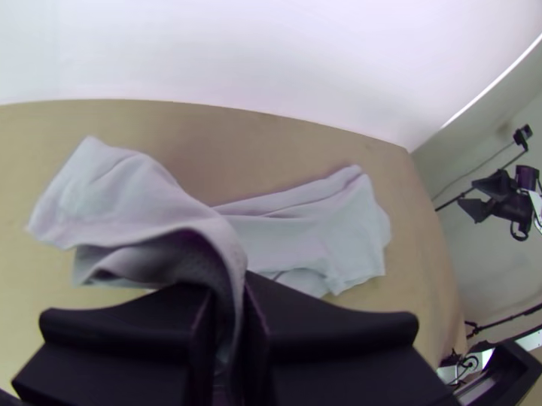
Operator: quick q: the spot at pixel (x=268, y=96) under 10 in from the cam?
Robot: No.
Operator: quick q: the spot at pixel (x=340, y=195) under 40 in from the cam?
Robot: Yes.
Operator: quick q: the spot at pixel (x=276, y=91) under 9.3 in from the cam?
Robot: No.
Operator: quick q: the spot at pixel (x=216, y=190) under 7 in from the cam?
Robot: No.
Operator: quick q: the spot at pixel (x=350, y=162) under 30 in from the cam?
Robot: Yes.
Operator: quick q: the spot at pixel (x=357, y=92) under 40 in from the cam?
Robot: Yes.
